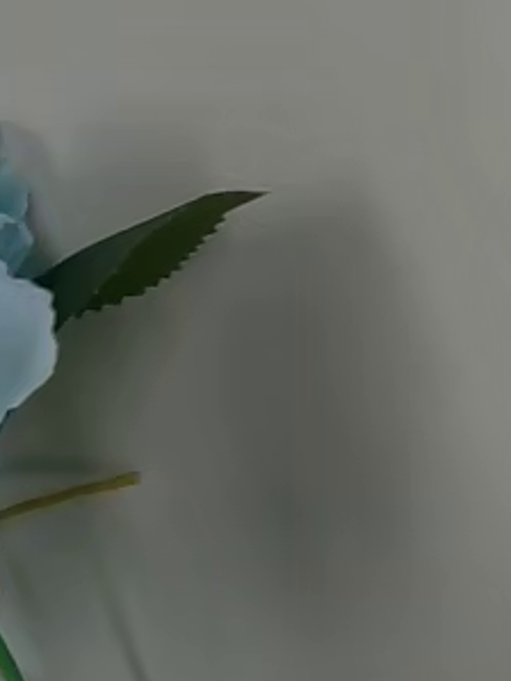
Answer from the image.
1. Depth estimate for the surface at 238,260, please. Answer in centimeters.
about 21.2 centimeters
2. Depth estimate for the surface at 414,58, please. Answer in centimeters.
about 18.9 centimeters
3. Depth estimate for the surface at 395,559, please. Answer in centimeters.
about 21.1 centimeters
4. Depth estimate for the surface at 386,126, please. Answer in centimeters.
about 19.4 centimeters
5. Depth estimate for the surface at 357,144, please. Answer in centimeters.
about 19.7 centimeters
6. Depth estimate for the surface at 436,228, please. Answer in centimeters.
about 19.3 centimeters
